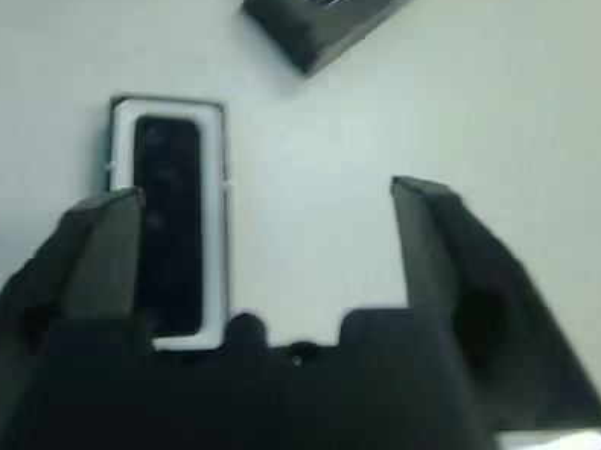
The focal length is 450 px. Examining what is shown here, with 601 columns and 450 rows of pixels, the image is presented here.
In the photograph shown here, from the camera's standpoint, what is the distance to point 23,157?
18.0 centimetres

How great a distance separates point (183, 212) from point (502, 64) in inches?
8.82

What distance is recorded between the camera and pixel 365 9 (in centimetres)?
22.8

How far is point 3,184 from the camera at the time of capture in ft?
0.57

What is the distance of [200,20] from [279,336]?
0.531ft

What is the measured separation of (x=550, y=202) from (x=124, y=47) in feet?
0.81

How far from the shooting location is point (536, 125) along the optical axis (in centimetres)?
28.3

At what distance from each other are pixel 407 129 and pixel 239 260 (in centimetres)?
12.0

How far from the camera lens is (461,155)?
10.21 inches

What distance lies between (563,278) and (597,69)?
0.15 meters

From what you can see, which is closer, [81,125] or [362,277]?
[81,125]

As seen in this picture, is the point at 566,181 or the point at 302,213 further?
the point at 566,181

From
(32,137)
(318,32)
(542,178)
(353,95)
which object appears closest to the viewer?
(32,137)

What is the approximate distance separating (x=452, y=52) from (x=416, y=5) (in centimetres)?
3.6

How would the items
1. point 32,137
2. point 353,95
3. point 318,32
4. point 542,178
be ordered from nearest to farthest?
point 32,137, point 318,32, point 353,95, point 542,178

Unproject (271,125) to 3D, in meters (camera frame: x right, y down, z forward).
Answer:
(-0.015, -0.050, 0.224)

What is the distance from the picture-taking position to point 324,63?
235 millimetres

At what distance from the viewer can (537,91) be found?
29.1 centimetres

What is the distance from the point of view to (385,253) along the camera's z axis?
229 mm

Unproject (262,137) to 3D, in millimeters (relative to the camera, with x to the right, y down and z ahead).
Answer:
(-19, -43, 221)

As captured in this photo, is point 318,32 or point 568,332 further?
point 568,332

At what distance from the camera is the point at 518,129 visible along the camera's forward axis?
27.8cm

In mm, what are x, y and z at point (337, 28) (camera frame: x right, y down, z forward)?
(18, -96, 219)
